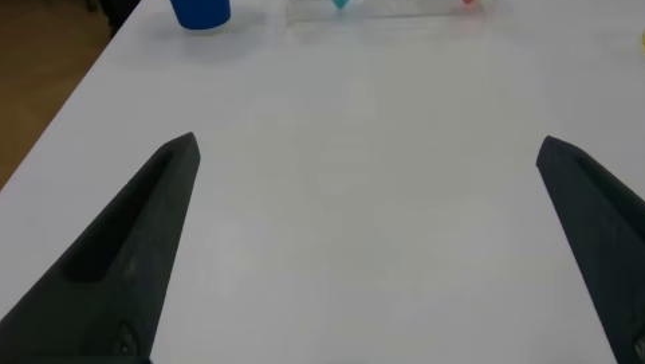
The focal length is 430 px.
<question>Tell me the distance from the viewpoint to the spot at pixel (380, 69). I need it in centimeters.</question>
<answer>The camera is 41.8cm from the spot at pixel (380, 69).</answer>
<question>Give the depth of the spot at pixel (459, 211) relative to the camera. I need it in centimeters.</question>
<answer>Maybe 29.0cm.</answer>
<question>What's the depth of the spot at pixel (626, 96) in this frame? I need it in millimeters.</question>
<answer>About 370mm from the camera.</answer>
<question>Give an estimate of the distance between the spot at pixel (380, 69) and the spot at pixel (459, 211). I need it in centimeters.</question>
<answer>18.6cm</answer>
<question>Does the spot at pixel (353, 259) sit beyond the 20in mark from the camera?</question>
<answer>no</answer>
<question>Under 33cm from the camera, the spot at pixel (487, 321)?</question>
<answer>yes</answer>
